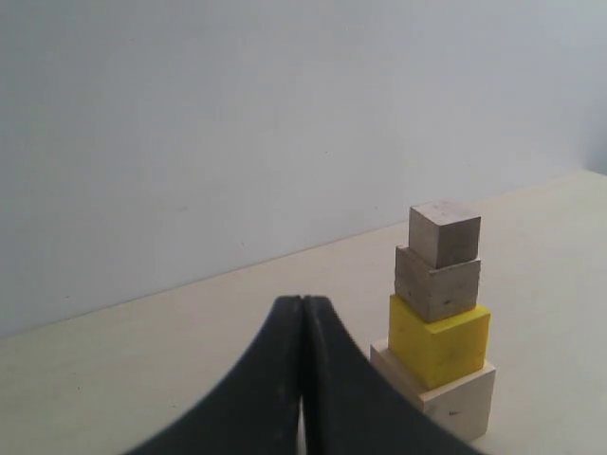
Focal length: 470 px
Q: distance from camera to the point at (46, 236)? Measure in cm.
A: 60.1
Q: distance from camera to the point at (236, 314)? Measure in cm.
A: 63.9
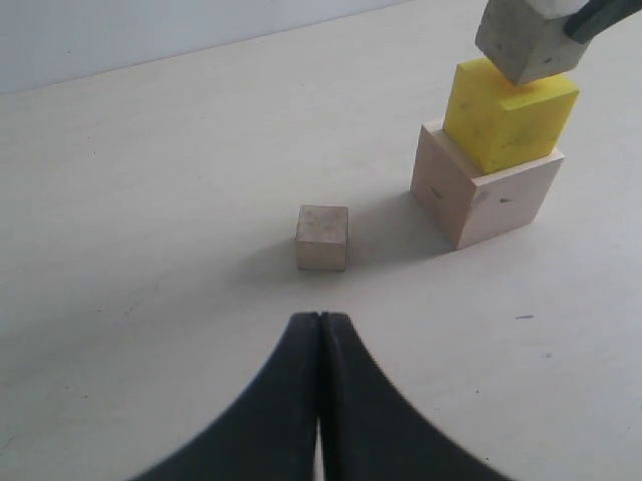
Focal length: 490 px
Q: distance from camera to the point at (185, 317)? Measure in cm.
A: 38.9
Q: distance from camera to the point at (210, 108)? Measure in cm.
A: 55.8
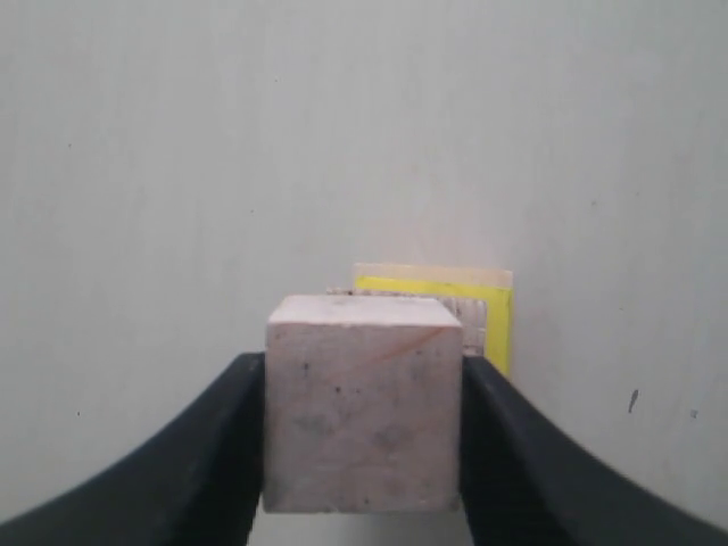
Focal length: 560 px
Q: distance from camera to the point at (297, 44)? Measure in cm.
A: 38.8
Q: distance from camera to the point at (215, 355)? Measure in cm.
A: 37.7
